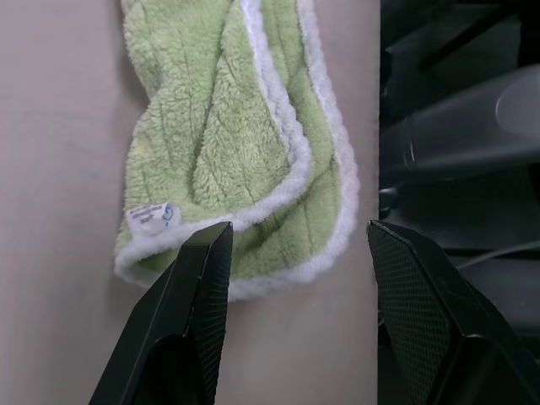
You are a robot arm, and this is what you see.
Sanity check: how long is the small white tag really? [centimetres]
Answer:
Probably 2.1 cm.
